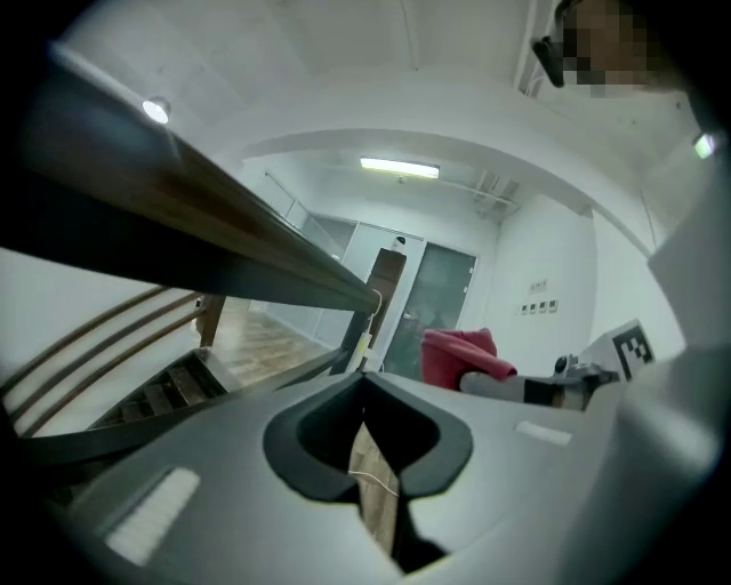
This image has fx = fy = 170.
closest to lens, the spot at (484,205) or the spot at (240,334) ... the spot at (240,334)
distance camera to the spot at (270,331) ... 7.3 feet
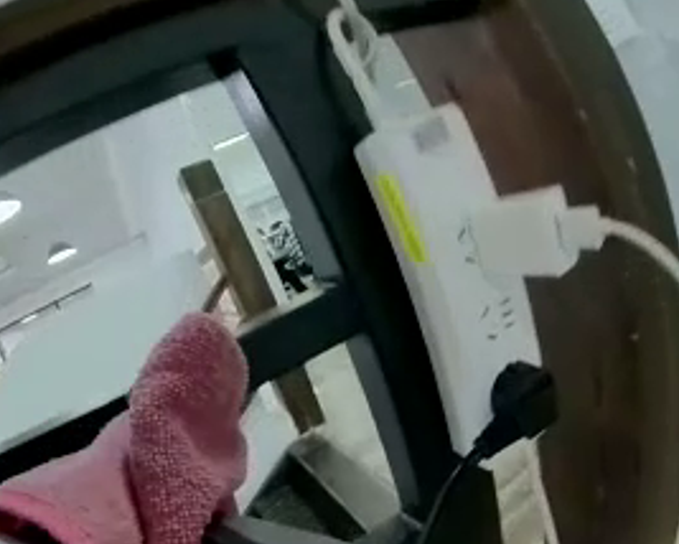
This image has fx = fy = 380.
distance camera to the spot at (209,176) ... 4.6 feet
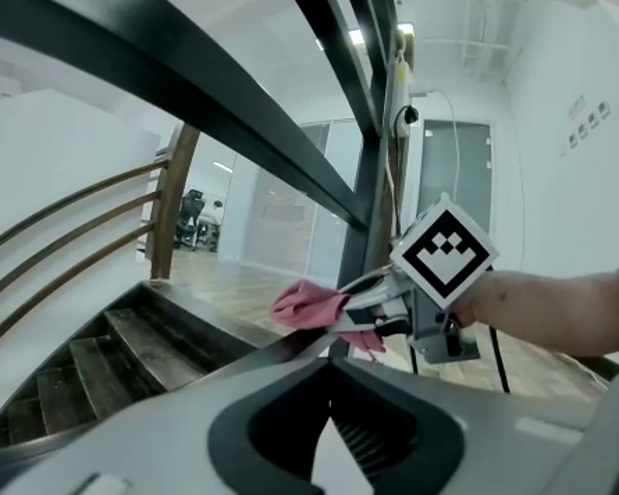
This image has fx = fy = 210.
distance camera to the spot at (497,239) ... 5.5 feet
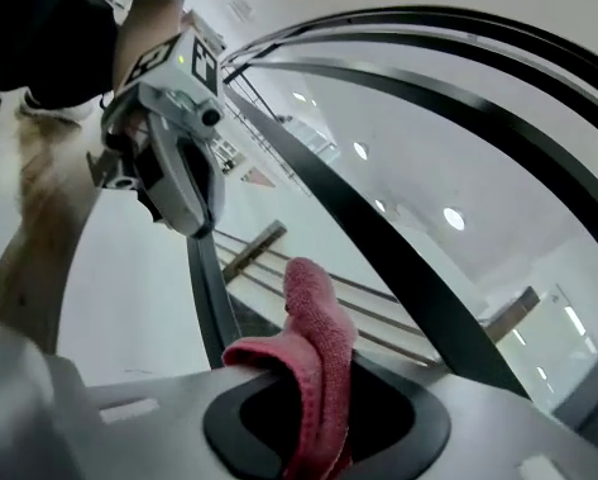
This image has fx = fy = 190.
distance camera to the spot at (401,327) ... 3.5 feet
